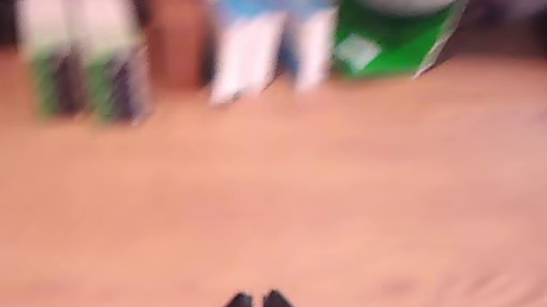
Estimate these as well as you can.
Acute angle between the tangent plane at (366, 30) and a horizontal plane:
7°
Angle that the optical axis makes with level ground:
31°
